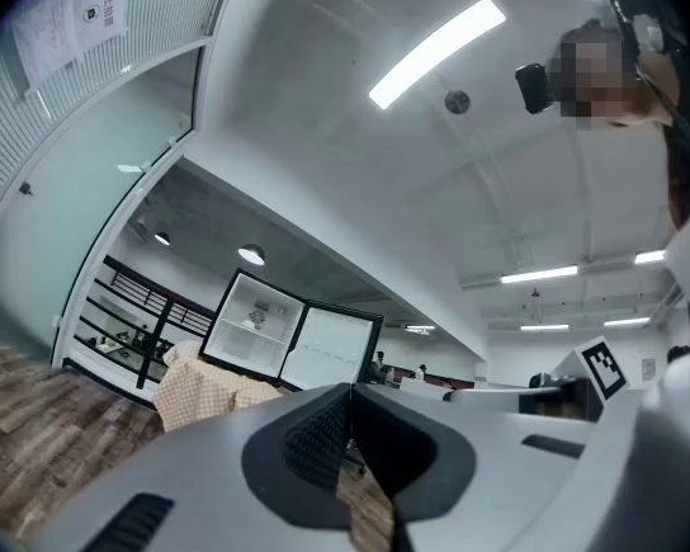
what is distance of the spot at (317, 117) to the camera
~230 cm

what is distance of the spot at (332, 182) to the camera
~251 cm

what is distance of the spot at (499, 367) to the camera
~445 cm

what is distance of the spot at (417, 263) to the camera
~332 cm

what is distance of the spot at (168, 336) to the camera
~276 cm

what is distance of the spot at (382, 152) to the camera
~254 cm

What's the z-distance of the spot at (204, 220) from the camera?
~336 cm

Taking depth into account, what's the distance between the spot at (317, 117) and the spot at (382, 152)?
~104 cm

